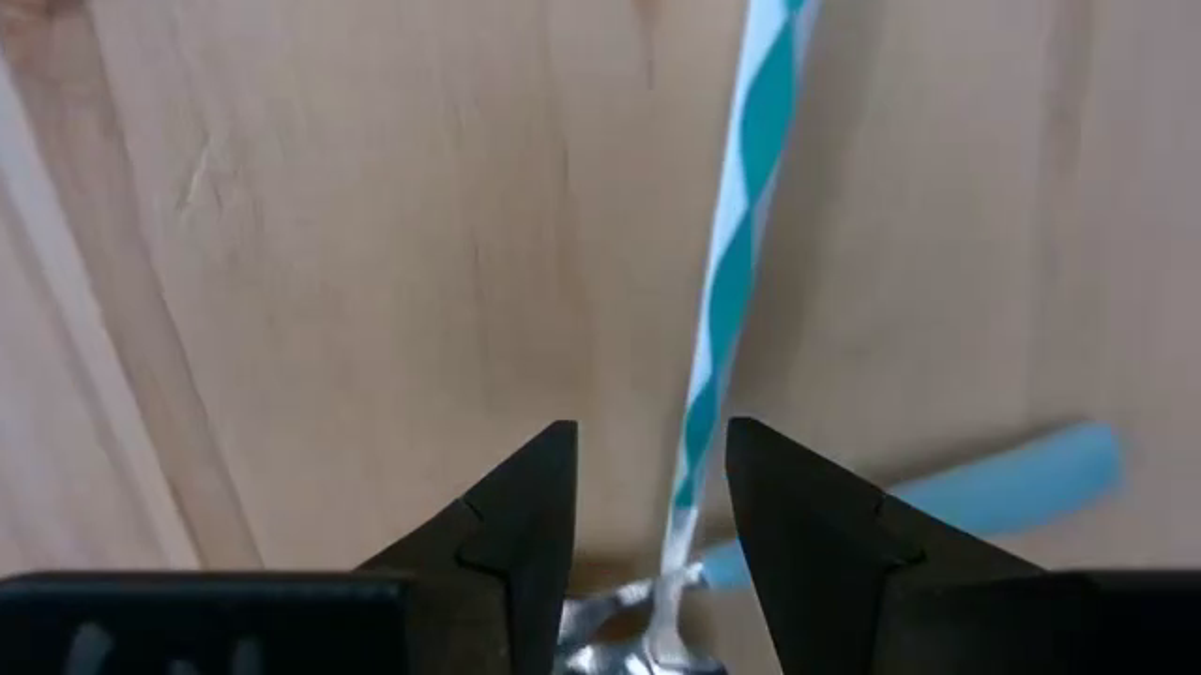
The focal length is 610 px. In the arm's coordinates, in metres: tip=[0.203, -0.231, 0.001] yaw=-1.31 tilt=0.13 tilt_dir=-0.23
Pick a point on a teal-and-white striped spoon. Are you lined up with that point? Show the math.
Teal-and-white striped spoon: pixel (723, 321)
Where the gripper would land: (653, 428)
Gap right in the picture ≈ 0.012 m
Gap up in the picture ≈ 0.023 m
Picture right, in the arm's axes = (cos(yaw), sin(yaw)) = (cos(-1.31), sin(-1.31)) = (0.258, -0.966)
Picture up, in the arm's axes = (-sin(yaw), cos(yaw)) = (0.966, 0.258)
Move = gap right * picture right + gap up * picture up = 0.012 * (0.258, -0.966) + 0.023 * (0.966, 0.258) = (0.025, -0.006) m
Target = tip + move = (0.203, -0.231) + (0.025, -0.006) = (0.228, -0.237) m
Length of the move = sqrt(0.025^2 + (-0.006)^2) = 0.026 m
Lined up (within 0.02 m)? 0.026 >= 0.02, so no
